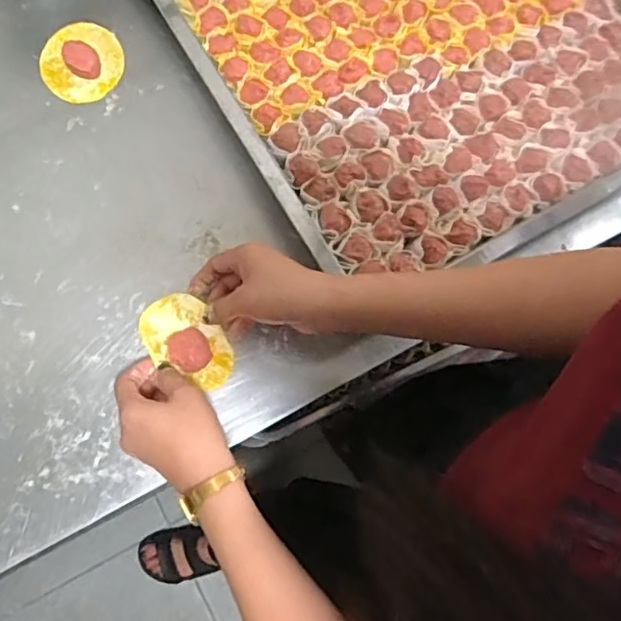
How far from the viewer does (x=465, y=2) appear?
0.582 metres

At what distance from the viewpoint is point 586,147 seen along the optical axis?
560 millimetres

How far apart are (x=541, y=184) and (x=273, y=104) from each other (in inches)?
9.58

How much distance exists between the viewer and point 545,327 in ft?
1.346

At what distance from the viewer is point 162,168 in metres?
0.555

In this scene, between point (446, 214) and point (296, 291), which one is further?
point (446, 214)

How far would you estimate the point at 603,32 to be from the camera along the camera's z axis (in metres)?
0.584

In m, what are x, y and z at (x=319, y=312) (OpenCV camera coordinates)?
(0.003, 0.001, 0.442)

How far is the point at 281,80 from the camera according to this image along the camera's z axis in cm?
54.5

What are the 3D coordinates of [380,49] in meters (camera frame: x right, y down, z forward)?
(0.061, -0.243, 0.563)

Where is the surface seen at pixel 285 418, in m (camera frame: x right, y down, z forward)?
(-0.025, 0.090, 0.513)

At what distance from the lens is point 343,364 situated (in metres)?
0.525

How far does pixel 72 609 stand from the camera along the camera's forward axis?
3.856 ft

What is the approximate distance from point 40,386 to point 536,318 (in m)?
0.391

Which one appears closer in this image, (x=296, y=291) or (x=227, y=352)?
(x=296, y=291)

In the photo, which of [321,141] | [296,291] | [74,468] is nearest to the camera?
[296,291]

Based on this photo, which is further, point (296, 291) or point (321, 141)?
point (321, 141)

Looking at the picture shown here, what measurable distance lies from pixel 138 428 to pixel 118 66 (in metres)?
0.362

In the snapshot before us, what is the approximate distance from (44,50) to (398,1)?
34.8 cm

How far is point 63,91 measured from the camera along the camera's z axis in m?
0.556

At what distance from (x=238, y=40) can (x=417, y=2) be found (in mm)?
174

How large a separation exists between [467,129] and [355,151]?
0.103m

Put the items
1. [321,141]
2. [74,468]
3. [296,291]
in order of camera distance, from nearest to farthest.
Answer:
[296,291] < [74,468] < [321,141]
